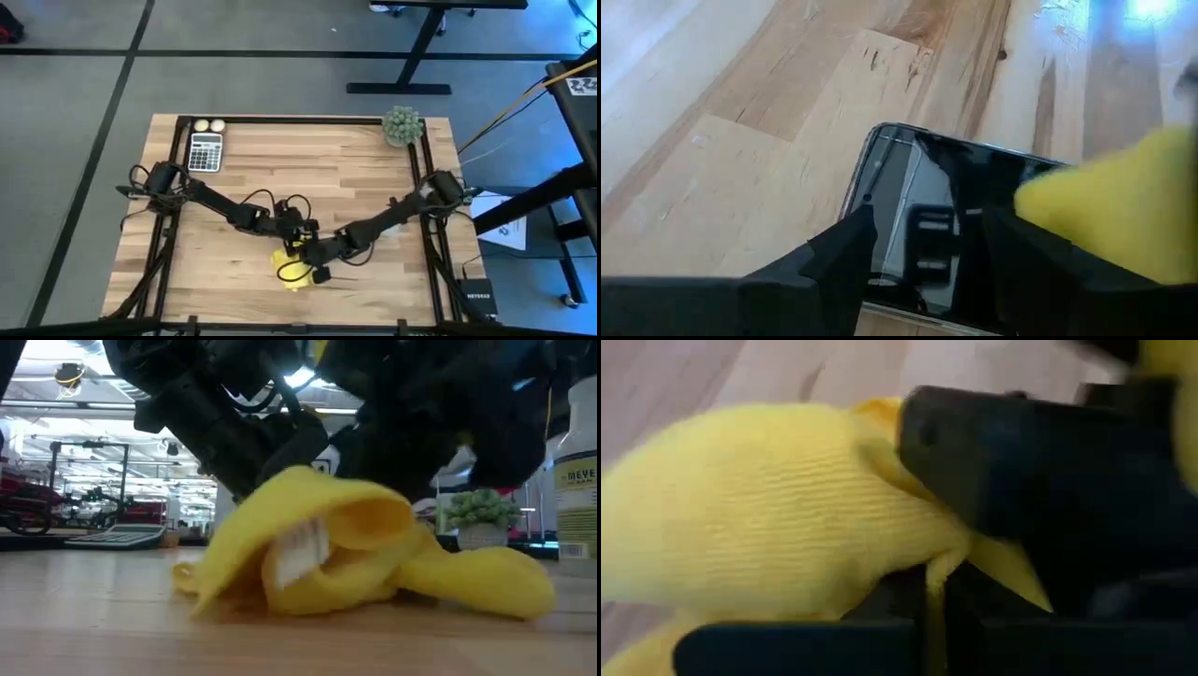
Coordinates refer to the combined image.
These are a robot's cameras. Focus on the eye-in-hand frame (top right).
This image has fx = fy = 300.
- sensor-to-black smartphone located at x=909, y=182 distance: 11.4 cm.
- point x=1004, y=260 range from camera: 8.7 cm.
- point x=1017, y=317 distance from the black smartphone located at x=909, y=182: 5.6 cm.
